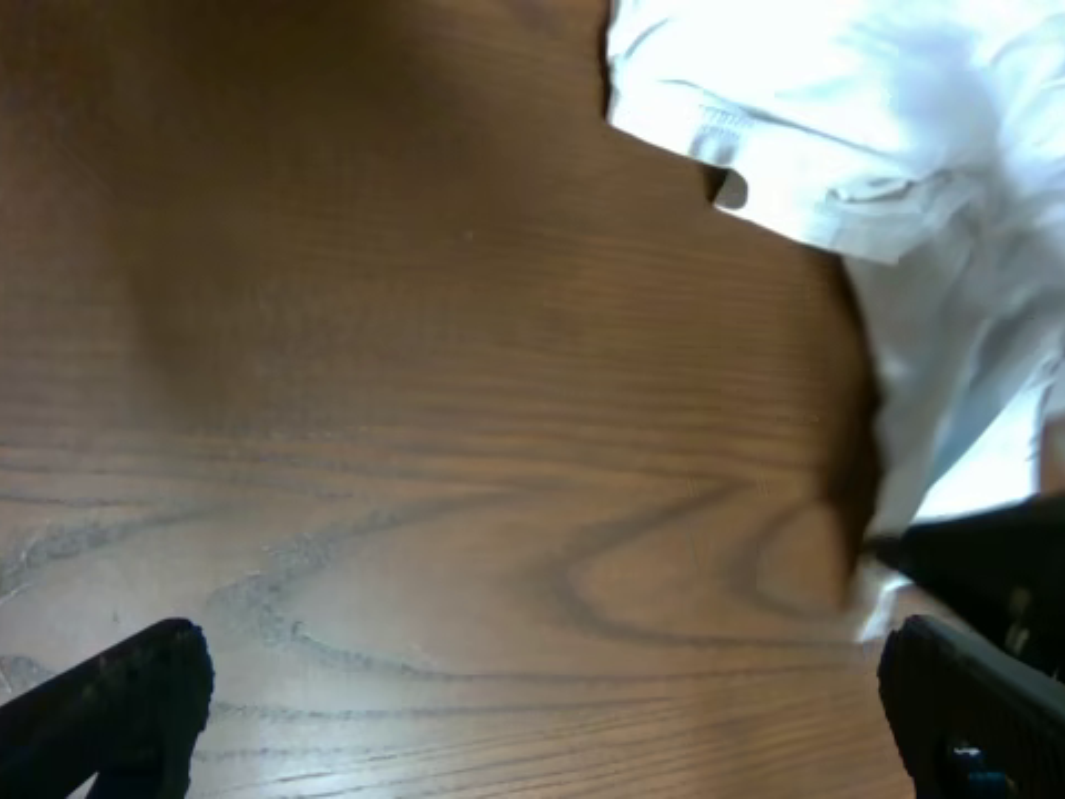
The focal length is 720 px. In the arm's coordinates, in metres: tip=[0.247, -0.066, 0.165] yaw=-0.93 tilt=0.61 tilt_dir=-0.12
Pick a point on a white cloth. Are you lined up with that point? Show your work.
White cloth: at (995, 145)
Spot straight below the gripper: (329, 480)
Gap right in the picture ≈ 0.352 m
Gap up in the picture ≈ 0.168 m
Picture right, in the arm's axes = (cos(yaw), sin(yaw)) = (cos(-0.93), sin(-0.93)) = (0.598, -0.802)
Picture up, in the arm's axes = (-sin(yaw), cos(yaw)) = (0.802, 0.598)
Move = gap right · picture right + gap up · picture up = 0.352 · (0.598, -0.802) + 0.168 · (0.802, 0.598) = (0.345, -0.182) m
Target = tip + move = (0.247, -0.066) + (0.345, -0.182) = (0.592, -0.248) m
Length of the move = √(0.345² + (-0.182)²) = 0.390 m
Lined up (within 0.02 m)? 0.390 ≥ 0.02, so no
